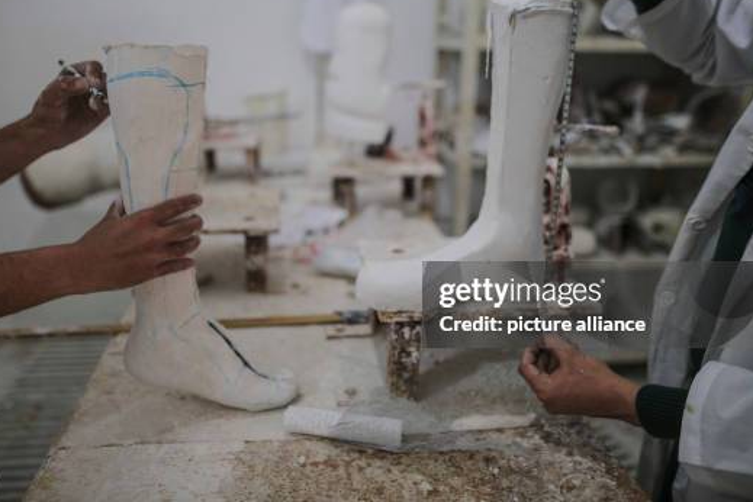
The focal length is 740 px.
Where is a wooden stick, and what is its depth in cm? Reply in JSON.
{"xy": [129, 325], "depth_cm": 104.5}
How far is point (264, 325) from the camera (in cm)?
106.1
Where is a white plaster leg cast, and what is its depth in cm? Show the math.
Pixel: (158, 179)
Endpoints: (141, 48), (205, 396)
Span in the image = sqrt((205 - 141)**2 + (396 - 48)**2) = 354 px
True span ~ 39.5 cm
Distance from the camera = focal length * true span / span in the image = 740 * 39.5 / 354 = 82.6 cm
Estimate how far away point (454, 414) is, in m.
0.862
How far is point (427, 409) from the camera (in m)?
0.871
